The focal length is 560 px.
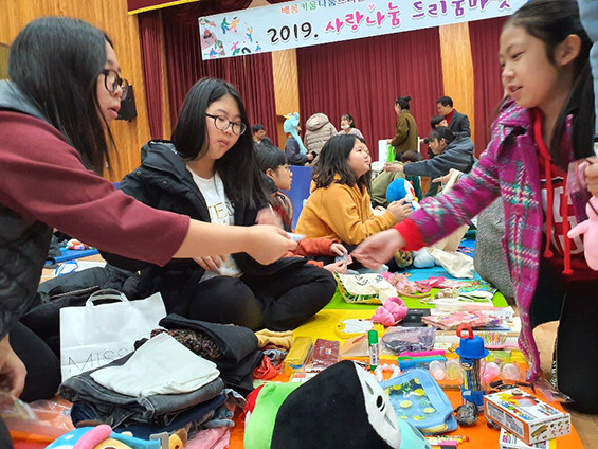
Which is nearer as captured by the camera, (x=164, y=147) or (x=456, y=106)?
(x=164, y=147)

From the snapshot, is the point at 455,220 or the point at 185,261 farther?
the point at 185,261

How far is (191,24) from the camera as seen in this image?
7.49 m

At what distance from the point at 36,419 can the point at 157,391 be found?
0.38 metres

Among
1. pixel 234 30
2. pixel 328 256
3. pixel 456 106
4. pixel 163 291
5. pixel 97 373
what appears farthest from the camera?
pixel 456 106

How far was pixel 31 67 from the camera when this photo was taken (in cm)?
106

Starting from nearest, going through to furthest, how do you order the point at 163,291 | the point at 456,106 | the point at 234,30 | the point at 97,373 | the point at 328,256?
the point at 97,373
the point at 163,291
the point at 328,256
the point at 234,30
the point at 456,106

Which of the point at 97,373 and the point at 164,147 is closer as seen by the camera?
the point at 97,373

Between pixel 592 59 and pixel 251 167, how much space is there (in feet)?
4.96

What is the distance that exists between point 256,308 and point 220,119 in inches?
30.7

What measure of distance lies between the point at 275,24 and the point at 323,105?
443cm

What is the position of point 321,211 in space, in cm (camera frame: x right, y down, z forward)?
(13, -8, 317)

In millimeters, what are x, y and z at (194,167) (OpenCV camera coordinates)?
(-438, -237, 2333)

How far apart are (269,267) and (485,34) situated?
7740 mm

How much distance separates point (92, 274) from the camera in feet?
7.67

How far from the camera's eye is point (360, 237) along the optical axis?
3.08 meters

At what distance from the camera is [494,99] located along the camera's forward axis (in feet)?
29.6

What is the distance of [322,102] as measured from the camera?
10.3 meters

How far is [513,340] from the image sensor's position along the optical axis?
2.08 meters

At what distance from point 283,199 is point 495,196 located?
6.63 feet

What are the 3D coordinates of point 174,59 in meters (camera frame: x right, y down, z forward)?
(-1.66, -2.19, 7.43)

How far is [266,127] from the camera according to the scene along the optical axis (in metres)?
8.99

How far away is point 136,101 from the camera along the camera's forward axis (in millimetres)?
6986
